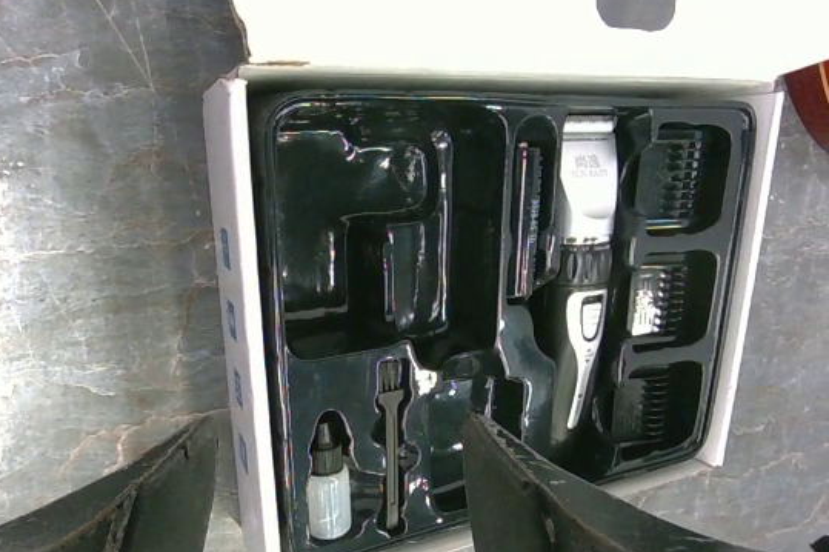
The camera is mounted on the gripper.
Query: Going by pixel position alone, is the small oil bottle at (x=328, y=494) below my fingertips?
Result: yes
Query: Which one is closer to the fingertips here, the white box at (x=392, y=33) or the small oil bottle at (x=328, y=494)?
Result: the small oil bottle
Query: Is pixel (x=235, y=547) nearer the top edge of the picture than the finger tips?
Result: no
